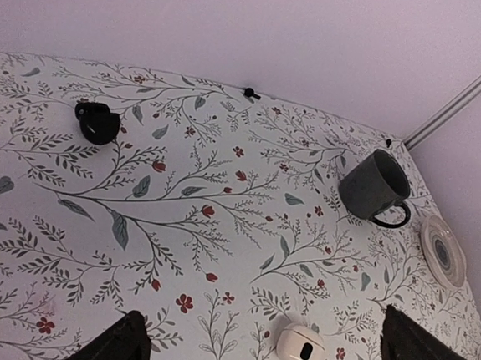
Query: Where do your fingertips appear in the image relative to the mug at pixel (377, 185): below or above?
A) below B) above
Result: A) below
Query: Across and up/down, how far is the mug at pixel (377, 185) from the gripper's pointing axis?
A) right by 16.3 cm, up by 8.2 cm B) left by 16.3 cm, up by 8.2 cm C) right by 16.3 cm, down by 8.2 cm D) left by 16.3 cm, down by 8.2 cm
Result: C) right by 16.3 cm, down by 8.2 cm
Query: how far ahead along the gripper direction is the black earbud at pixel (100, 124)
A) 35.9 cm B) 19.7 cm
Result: B) 19.7 cm
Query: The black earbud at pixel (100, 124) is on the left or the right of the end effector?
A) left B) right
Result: A) left
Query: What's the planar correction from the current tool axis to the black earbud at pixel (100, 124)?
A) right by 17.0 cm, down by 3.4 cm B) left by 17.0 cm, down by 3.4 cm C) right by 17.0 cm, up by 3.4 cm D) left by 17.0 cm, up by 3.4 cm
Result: D) left by 17.0 cm, up by 3.4 cm
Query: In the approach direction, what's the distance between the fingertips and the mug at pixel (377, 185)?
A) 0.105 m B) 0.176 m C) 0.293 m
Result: C) 0.293 m
